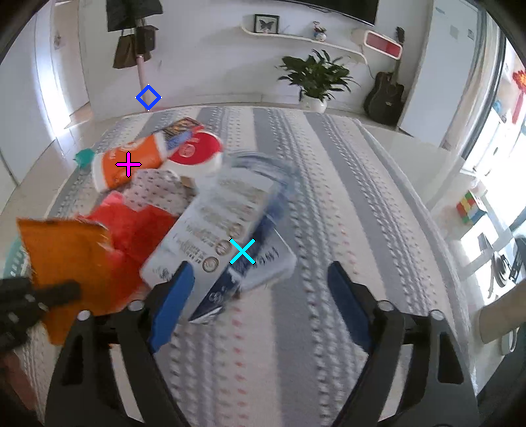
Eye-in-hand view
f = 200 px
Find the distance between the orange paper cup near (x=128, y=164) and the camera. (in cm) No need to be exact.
It's roughly 23 cm from the lens.

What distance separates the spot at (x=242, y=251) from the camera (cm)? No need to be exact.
Around 13 cm.

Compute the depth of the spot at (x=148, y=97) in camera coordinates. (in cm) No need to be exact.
111 cm or so.

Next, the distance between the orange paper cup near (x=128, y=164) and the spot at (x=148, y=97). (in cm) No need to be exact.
Straight line: 134 cm.

